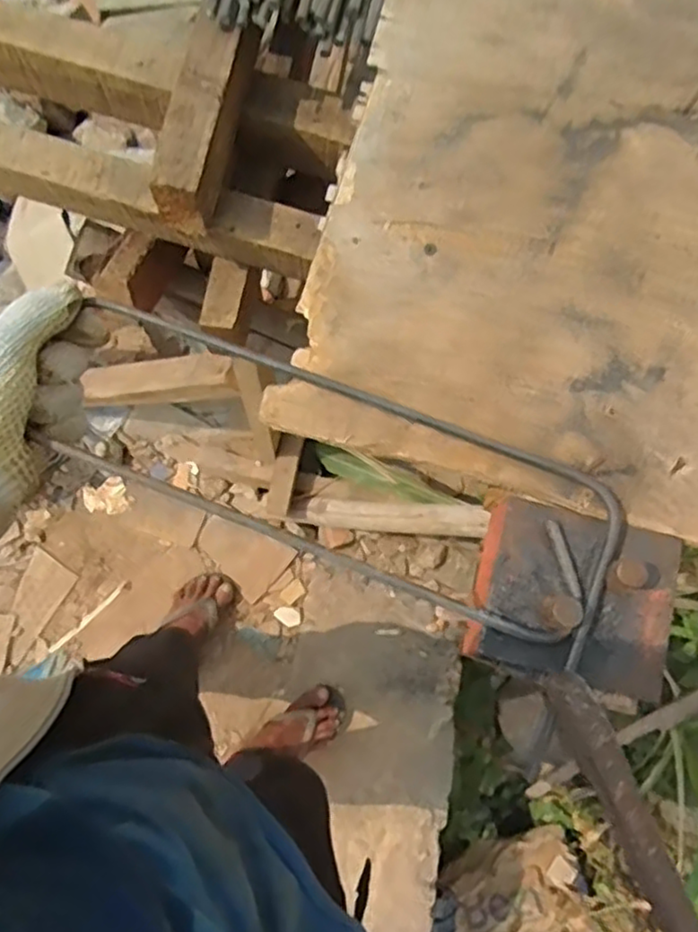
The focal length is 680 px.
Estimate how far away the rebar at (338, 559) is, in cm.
38.6
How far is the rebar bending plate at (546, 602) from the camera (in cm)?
36.2
